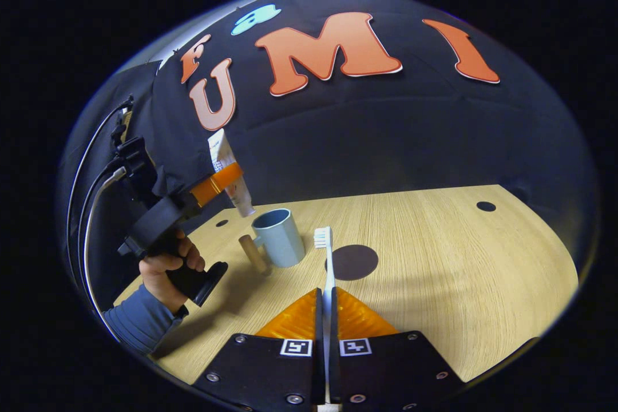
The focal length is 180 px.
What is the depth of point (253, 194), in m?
0.654
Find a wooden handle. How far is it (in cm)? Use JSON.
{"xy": [253, 253], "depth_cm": 28.2}
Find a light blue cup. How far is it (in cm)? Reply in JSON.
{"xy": [278, 237], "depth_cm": 29.4}
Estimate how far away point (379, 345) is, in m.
0.059
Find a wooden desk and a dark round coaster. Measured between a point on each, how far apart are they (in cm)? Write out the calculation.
Wooden desk: at (442, 257), depth ≈ 24.9 cm
Dark round coaster: at (353, 261), depth ≈ 29.8 cm
Difference across the image ≈ 14.4 cm
Depth difference = 29.8 - 24.9 = 4.9 cm
Straight-line distance = sqrt(difference across the image^2 + depth difference^2) = sqrt(14.4^2 + 4.9^2) = 15.2 cm
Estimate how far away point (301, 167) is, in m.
0.533
